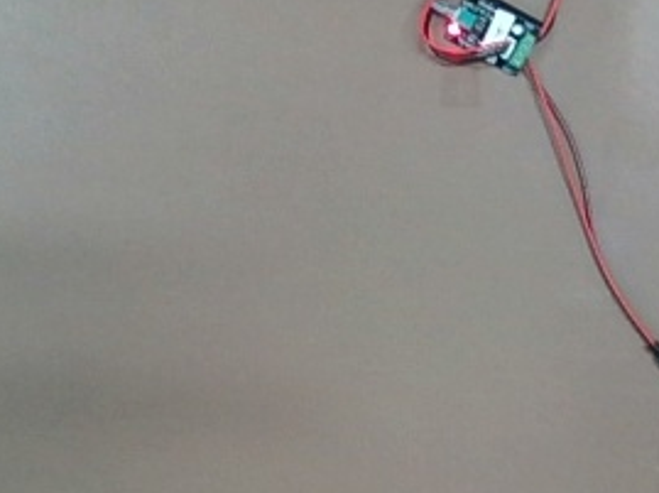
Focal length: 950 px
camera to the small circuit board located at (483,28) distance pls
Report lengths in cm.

Roughly 55.7 centimetres.

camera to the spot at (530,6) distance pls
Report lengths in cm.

Roughly 56.2 centimetres.

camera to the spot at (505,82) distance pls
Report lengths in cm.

Roughly 56.9 centimetres.

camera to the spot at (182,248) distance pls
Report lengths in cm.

Roughly 59.7 centimetres.

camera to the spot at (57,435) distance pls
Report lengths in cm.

Roughly 61.7 centimetres.

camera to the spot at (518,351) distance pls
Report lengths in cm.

Roughly 58.7 centimetres.

